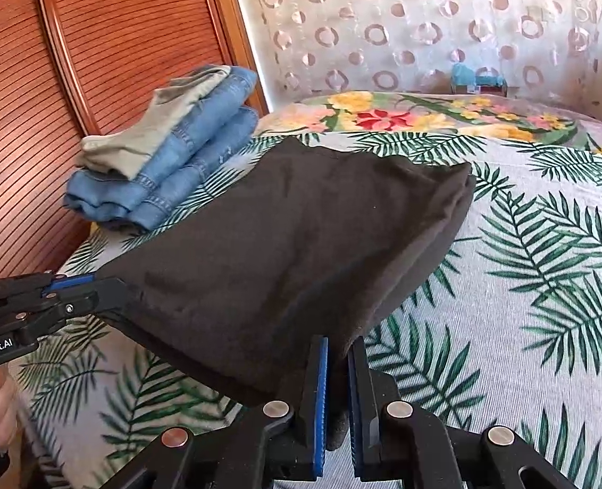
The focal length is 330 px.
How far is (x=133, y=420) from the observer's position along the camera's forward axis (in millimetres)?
186

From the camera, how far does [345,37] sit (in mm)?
1784

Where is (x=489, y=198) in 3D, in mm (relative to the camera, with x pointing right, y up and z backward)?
(158, 41, -252)

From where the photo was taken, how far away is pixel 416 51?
5.442ft

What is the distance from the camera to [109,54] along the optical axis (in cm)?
75.9

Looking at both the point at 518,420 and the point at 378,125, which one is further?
the point at 378,125

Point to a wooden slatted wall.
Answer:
(46,59)

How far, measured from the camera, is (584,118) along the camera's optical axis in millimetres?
915

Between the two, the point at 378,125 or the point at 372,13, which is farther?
the point at 372,13

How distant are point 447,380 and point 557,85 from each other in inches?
79.33

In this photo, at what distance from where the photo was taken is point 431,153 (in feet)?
1.09

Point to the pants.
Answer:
[317, 229]

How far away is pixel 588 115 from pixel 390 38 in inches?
49.74

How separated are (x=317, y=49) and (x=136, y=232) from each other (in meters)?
2.00

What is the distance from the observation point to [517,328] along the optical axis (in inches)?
6.29

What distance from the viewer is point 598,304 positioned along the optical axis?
14.8 centimetres

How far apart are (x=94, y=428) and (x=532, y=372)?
11.38 inches

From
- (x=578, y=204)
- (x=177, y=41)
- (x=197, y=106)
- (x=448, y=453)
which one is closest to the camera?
(x=448, y=453)

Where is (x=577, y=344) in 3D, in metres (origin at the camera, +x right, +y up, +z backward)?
(0.155, -0.055, -0.137)
